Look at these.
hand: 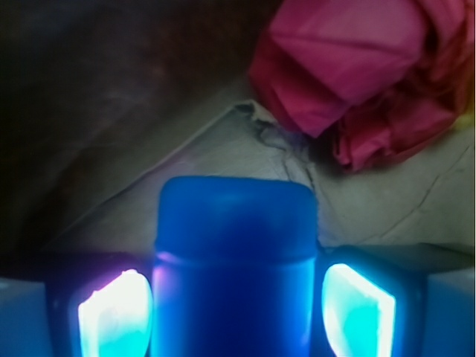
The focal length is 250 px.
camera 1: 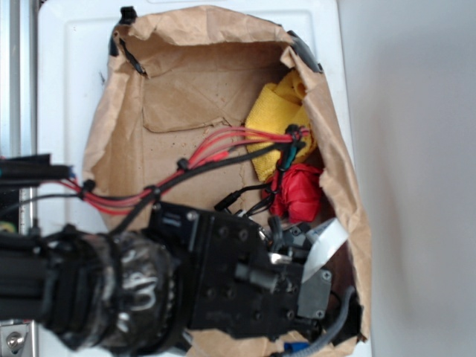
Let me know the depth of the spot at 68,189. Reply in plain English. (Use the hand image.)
Roughly 0.073 metres from the viewpoint.
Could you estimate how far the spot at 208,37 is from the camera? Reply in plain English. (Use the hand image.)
It's roughly 0.070 metres from the lens.
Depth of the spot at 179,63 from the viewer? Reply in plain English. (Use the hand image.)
Somewhere near 0.072 metres.
